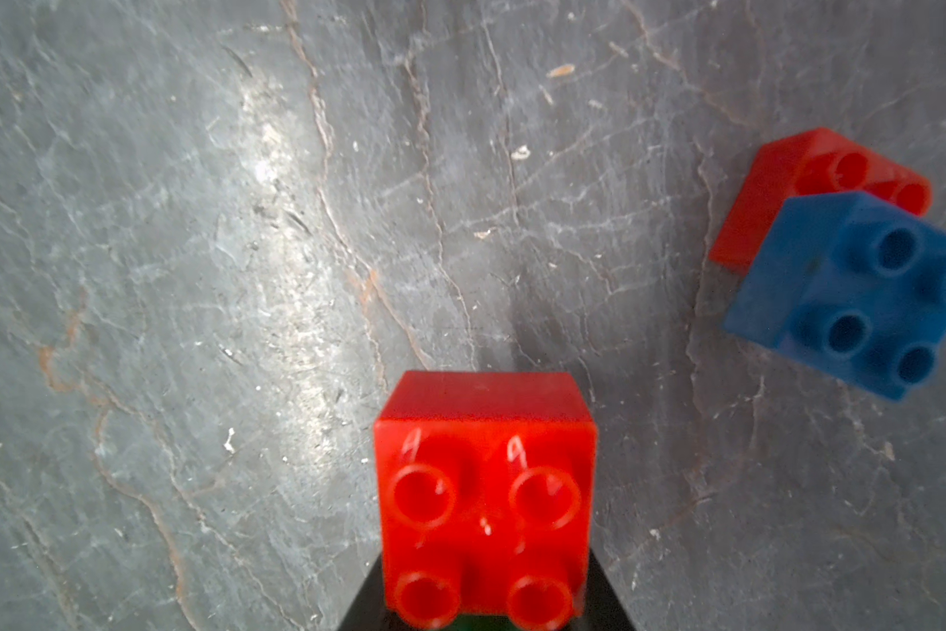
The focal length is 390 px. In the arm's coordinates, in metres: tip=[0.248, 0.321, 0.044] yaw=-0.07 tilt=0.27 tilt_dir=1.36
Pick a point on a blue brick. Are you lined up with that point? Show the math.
Blue brick: at (862, 282)
Where the gripper would land: (483, 554)
Error right in the picture ~ 0.075 m
Error up in the picture ~ 0.063 m
Picture right, in the arm's axes = (cos(yaw), sin(yaw)) = (cos(-0.07), sin(-0.07)) = (0.998, -0.070)
Picture up, in the arm's axes = (-sin(yaw), cos(yaw)) = (0.070, 0.998)
Move = error right * picture right + error up * picture up = 0.075 * (0.998, -0.070) + 0.063 * (0.070, 0.998) = (0.079, 0.058) m
Target = tip + move = (0.248, 0.321) + (0.079, 0.058) = (0.327, 0.379) m
Distance to move = sqrt(0.079**2 + 0.058**2) = 0.098 m
Lined up (within 0.02 m)? 0.098 >= 0.02, so no
